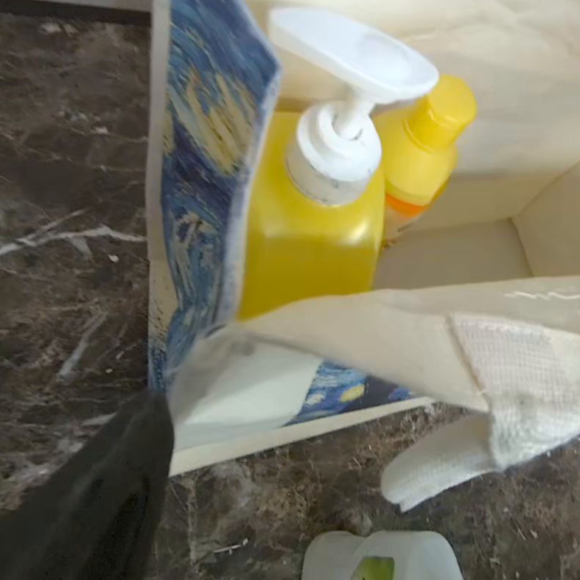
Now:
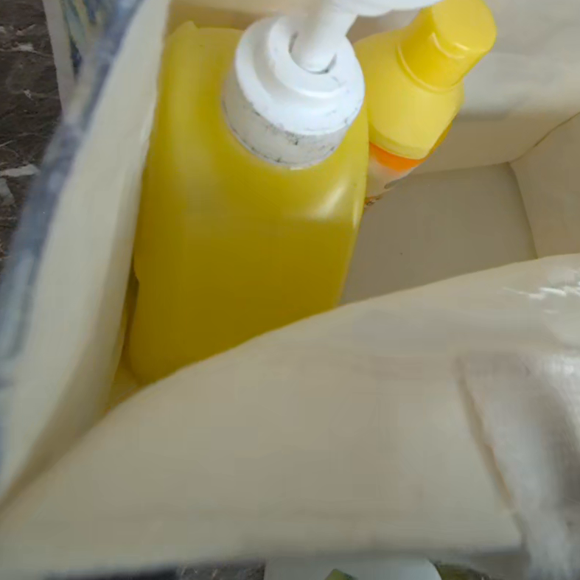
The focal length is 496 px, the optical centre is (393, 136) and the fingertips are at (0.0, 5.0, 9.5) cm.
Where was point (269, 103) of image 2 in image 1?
[319, 160]
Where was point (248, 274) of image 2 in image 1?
[303, 284]
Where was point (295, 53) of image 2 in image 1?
[335, 127]
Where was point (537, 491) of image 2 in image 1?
[501, 386]
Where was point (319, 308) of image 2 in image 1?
[354, 292]
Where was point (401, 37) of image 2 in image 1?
[406, 114]
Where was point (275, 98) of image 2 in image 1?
[323, 156]
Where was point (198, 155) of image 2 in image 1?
[271, 196]
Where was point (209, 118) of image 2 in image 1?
[278, 171]
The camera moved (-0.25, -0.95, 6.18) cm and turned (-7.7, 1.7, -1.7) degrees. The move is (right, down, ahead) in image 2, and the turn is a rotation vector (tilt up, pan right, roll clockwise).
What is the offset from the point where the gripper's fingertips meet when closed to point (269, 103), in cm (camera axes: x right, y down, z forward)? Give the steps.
Same point in image 1: (319, 160)
Lens distortion: small
With the camera's turn undone = (319, 160) rotated by (7.7, -1.7, 1.7) degrees = (304, 91)
Disparity in x = 304 − 269 = 35 px
Pixels from centre = 304 − 393 = -89 px
Depth = (focal length × move right − pixels from centre × move ahead) ÷ disparity = (496 × (-0.25) − (-89) × 6.18) ÷ 35 = (-124 − (-550.02)) ÷ 35 = 426.02 ÷ 35 = 12.2 cm
Right of the camera = (x − centre x) × depth ÷ focal length = (269 − 393) × 12.2 ÷ 496 = -3.0 cm
Down from the camera = (y − centre y) × depth ÷ focal length = (103 − 136) × 12.2 ÷ 496 = -0.8 cm
Offset = (right, down, depth) − fingertips = (-3.0, -0.8, 12.2) − (0.0, 5.0, 9.5) = (-3.0, -5.8, 2.7) cm
Between the fingers? no
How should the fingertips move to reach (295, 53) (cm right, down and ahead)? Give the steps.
Same point in image 1: (335, 127)
Lens distortion: small
With the camera's turn undone = (335, 127) rotated by (7.7, -1.7, 1.7) degrees = (321, 58)
Disparity in x = 321 − 295 = 26 px
Pixels from centre = 321 − 393 = -72 px
Depth = (focal length × move right − pixels from centre × move ahead) ÷ disparity = (496 × (-0.25) − (-72) × 6.18) ÷ 26 = (-124 − (-444.96)) ÷ 26 = 320.96 ÷ 26 = 12.3 cm
Right of the camera ≈ -2.4 cm
Down from the camera ≈ -1.9 cm
Offset = (right, down, depth) − fingertips = (-2.4, -1.9, 12.3) − (0.0, 5.0, 9.5) = (-2.4, -6.9, 2.8) cm
Between the fingers? no
